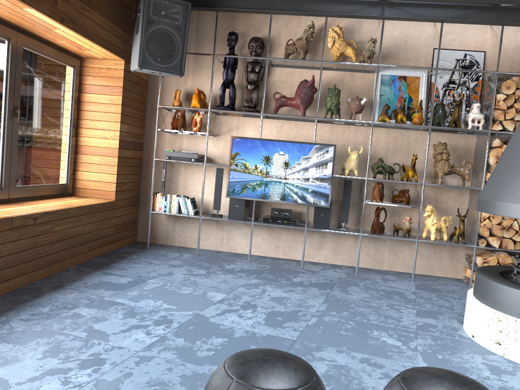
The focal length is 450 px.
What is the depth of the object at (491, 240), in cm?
458.4
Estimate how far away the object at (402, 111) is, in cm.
465.5
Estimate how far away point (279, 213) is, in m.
4.828
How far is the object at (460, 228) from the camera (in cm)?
461.1
